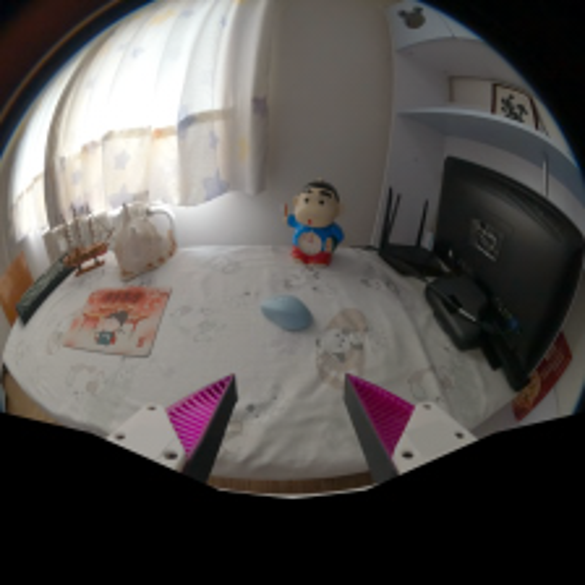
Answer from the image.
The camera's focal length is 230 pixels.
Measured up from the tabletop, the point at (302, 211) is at 14.7 cm.
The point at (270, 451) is 0.0 cm above the tabletop.
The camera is 30.2 cm above the tabletop.
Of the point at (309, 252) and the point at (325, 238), the point at (325, 238) is higher.
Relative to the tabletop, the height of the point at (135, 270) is 1.9 cm.
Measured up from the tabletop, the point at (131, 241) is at 9.9 cm.
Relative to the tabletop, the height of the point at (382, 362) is 0.0 cm.
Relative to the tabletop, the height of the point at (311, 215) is 14.2 cm.
